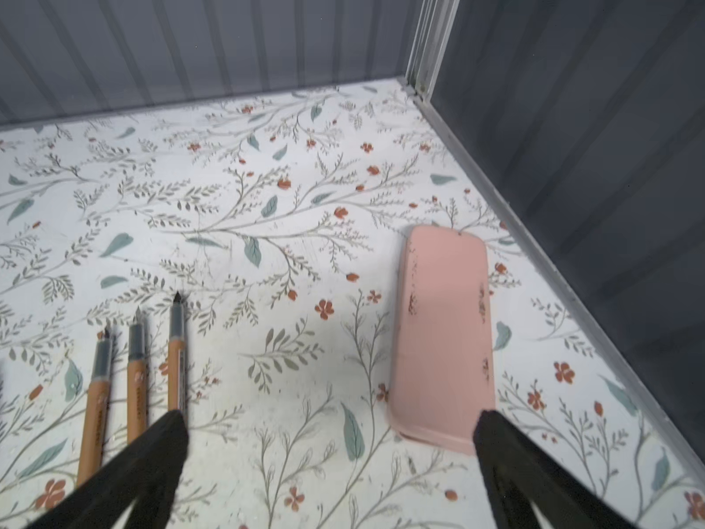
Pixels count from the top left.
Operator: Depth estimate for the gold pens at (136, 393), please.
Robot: 0.203 meters
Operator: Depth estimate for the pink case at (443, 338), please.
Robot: 0.225 meters
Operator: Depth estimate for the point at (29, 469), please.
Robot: 0.183 meters
